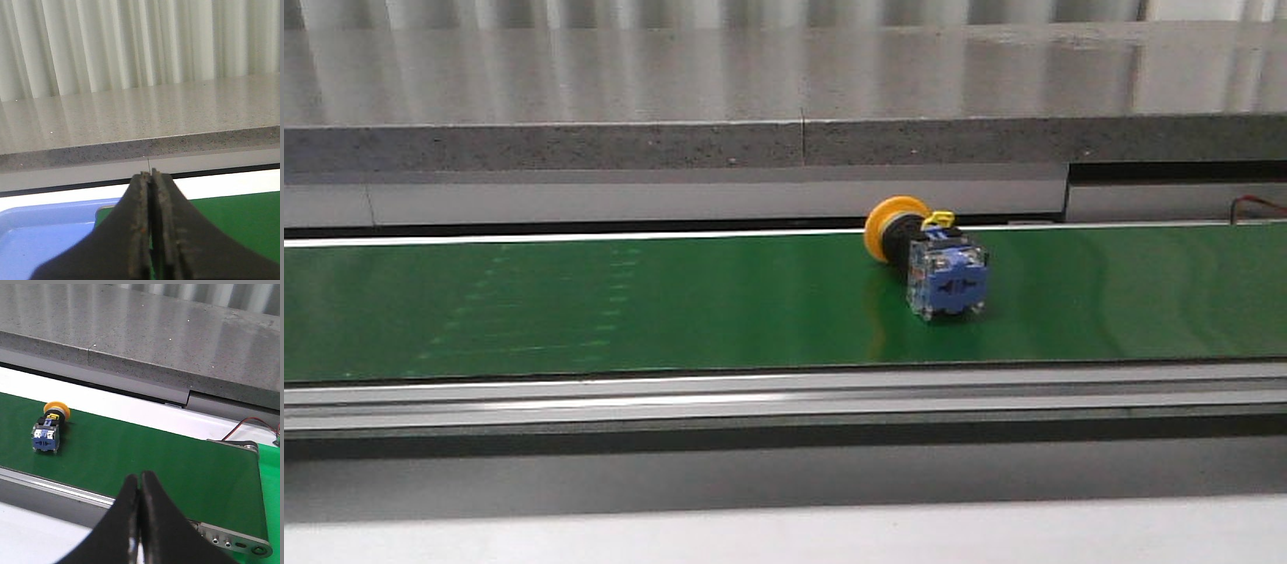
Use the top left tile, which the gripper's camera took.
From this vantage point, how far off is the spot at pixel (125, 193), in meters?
about 0.104 meters

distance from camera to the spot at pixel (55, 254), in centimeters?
about 43.1 centimeters

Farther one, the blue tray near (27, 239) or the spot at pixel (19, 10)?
the spot at pixel (19, 10)

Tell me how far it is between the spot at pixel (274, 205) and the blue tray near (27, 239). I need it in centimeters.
about 37.2 centimeters

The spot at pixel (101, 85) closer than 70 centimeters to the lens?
no

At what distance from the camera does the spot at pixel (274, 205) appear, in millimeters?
about 358 millimeters

